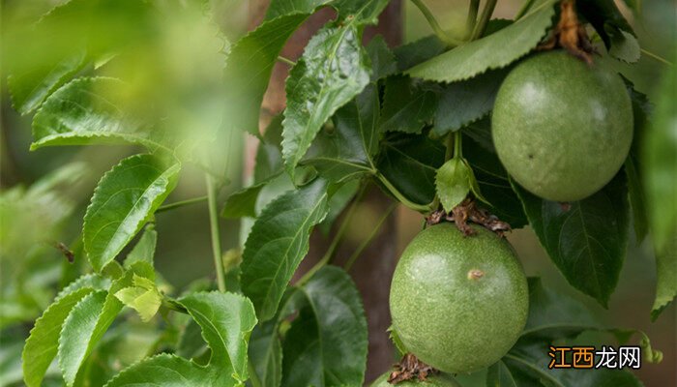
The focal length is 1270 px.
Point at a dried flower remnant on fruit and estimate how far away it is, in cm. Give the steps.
Pixel: (471, 216)
Edges: (427, 216), (509, 224)
Size in pixels = √((509 - 427)² + (224 - 216)²) = 82 px
True size ≈ 3.6 cm
Depth = focal length × true size / size in pixels = 1270 × 3.6 / 82 = 55.8 cm
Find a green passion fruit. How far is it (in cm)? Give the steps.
Pixel: (563, 125)
Edges: (551, 51), (573, 200)
Size in pixels = √((573 - 551)² + (200 - 51)²) = 151 px
True size ≈ 6.1 cm
Depth = focal length × true size / size in pixels = 1270 × 6.1 / 151 = 51.3 cm
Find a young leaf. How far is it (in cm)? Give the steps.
Pixel: (321, 85)
Edges: (284, 163), (354, 23)
Size in pixels = √((354 - 284)² + (163 - 23)²) = 157 px
True size ≈ 6.7 cm
Depth = focal length × true size / size in pixels = 1270 × 6.7 / 157 = 54.2 cm
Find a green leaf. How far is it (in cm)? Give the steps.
Pixel: (662, 191)
Edges: (657, 316), (668, 71)
Size in pixels = √((668 - 657)² + (316 - 71)²) = 245 px
True size ≈ 8.2 cm
Depth = focal length × true size / size in pixels = 1270 × 8.2 / 245 = 42.5 cm
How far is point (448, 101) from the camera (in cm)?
57.4
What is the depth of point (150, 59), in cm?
61.7
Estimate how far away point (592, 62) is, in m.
0.52
